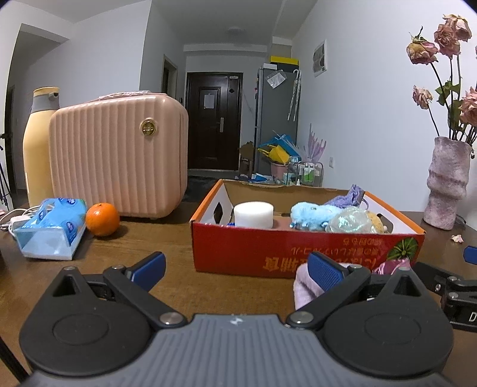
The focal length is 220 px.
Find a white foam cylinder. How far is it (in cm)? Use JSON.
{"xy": [253, 214], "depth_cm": 31.6}
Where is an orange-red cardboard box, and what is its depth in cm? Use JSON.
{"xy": [267, 253], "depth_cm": 25.1}
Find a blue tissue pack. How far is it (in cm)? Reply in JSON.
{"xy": [49, 230], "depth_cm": 22.8}
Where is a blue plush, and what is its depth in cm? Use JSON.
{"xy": [313, 215], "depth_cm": 29.5}
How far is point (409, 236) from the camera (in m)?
0.23
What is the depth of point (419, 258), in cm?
29.0
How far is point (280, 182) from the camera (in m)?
2.50
